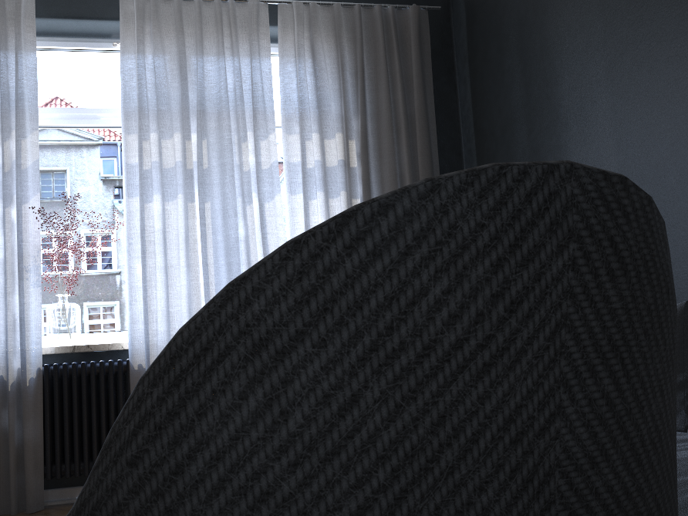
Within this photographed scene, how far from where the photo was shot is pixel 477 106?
163 inches

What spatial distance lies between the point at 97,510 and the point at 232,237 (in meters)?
3.44

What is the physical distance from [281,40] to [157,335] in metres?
1.86

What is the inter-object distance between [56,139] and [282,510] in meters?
4.19

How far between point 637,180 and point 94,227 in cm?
277

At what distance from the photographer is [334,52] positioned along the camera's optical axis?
4.12 meters

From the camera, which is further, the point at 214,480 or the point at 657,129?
the point at 657,129

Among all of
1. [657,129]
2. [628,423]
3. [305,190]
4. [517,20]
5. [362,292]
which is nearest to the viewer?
[362,292]

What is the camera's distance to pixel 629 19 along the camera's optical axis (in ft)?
8.85

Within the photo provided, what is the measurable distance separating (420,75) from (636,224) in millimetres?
3915

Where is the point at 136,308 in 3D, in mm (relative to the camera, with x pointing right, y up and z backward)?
(-1113, -274, -3665)

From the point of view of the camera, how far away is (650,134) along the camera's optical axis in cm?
259

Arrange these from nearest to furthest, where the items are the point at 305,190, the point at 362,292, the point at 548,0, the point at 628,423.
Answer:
the point at 362,292 < the point at 628,423 < the point at 548,0 < the point at 305,190

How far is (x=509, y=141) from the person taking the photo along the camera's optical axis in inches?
147

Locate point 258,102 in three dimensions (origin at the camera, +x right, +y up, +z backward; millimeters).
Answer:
(-486, 887, -3934)

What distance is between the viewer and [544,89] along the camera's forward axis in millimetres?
3363

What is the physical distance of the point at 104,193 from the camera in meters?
4.11

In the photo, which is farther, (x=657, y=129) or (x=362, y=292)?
(x=657, y=129)

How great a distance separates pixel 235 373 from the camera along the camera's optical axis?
0.36 meters

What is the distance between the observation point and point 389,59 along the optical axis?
4185mm

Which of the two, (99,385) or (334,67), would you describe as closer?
(99,385)

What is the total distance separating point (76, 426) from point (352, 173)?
2.04m

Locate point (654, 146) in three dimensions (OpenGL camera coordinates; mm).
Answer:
(1159, 417, -2572)
